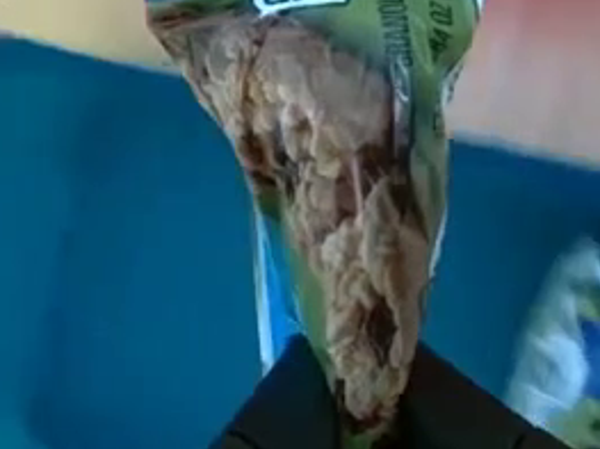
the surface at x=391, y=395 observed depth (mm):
82
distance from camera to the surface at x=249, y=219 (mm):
297
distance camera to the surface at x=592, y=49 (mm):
257
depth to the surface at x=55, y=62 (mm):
276
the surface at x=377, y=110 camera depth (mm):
83
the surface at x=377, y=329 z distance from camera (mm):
82
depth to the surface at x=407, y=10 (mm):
87
